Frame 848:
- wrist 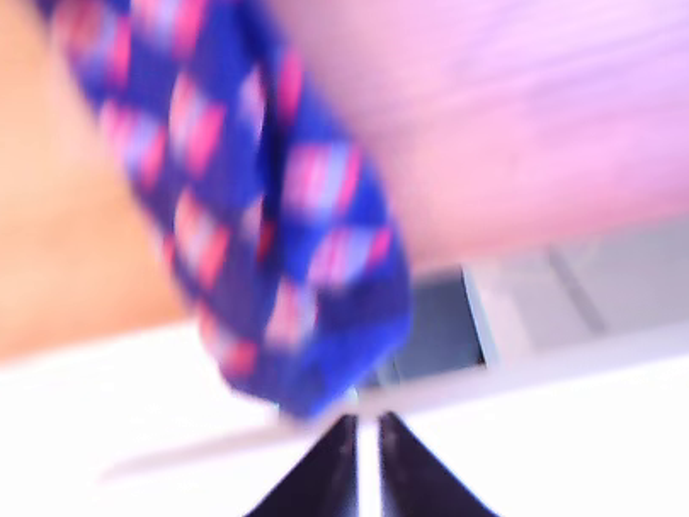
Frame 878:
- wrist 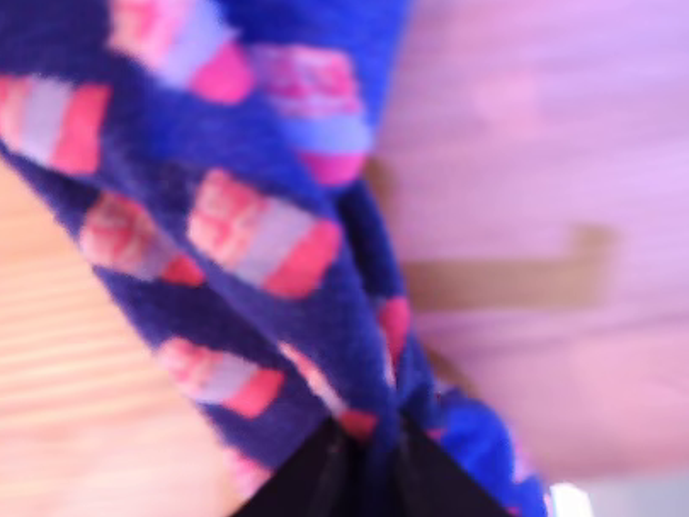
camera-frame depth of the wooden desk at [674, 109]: 132 mm
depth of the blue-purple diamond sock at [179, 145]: 112 mm
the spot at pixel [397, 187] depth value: 141 mm
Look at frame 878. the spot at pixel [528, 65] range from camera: 129 mm
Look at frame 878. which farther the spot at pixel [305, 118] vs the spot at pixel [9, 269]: the spot at pixel [9, 269]
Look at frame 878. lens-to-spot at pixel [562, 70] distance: 129 mm
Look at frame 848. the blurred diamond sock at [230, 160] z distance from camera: 181 mm
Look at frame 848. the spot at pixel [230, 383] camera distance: 192 mm
